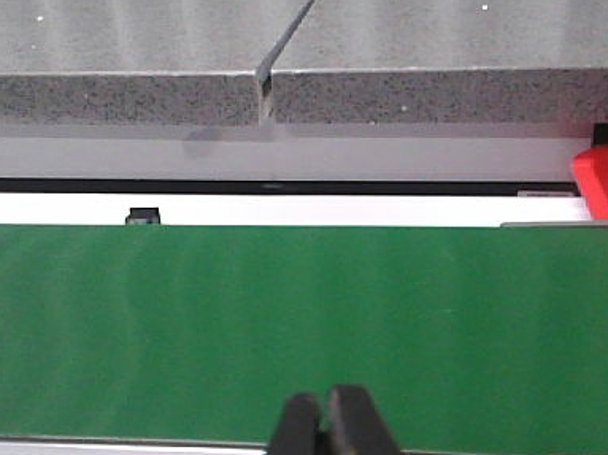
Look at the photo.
**Depth check: which is nearer the camera, point column 516, row 447 or point column 359, row 170?**
Point column 516, row 447.

**Between point column 483, row 409 and point column 604, row 159, what's closest to the camera?**
Point column 483, row 409.

**what is distance of point column 175, row 54 to the camera
Give it in centimetres.**
57.0 cm.

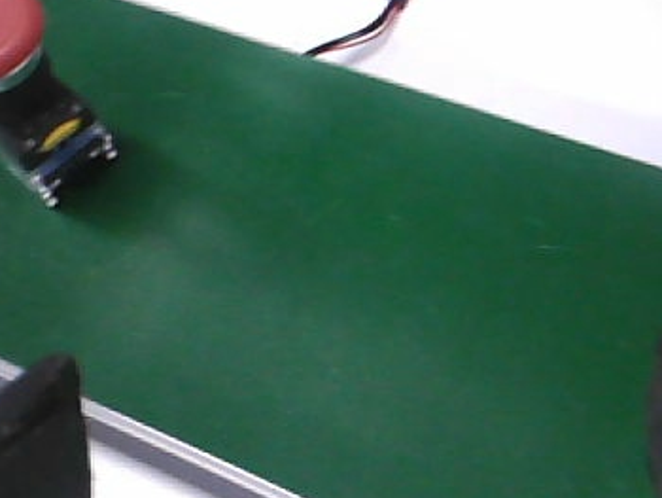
**what is distance of point column 460, row 476 to the camera
Give it in centimetres.**
27.5 cm.

